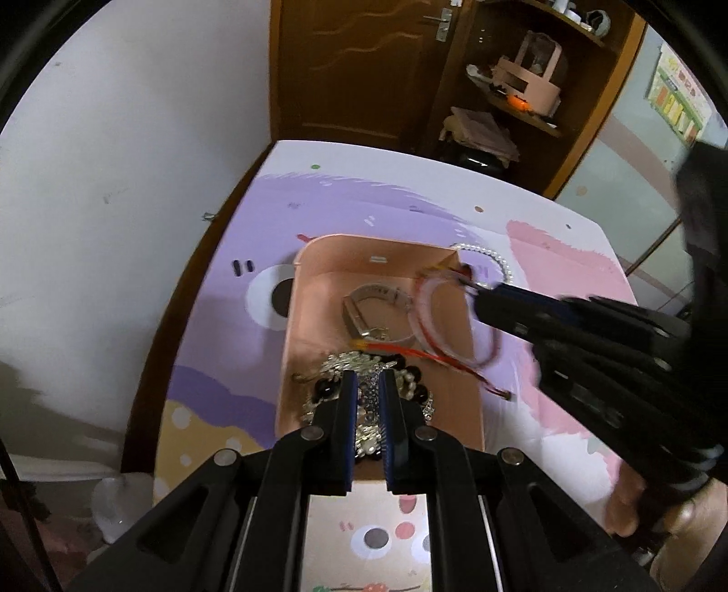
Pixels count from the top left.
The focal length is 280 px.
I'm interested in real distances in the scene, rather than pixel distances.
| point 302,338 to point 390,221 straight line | 17 centimeters. |
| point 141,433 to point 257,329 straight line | 88 centimeters. |
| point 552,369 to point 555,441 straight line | 20 centimeters. |
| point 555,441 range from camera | 20 centimeters. |
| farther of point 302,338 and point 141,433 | Point 141,433. |
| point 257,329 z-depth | 22 centimeters. |
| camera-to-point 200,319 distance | 22 centimeters. |
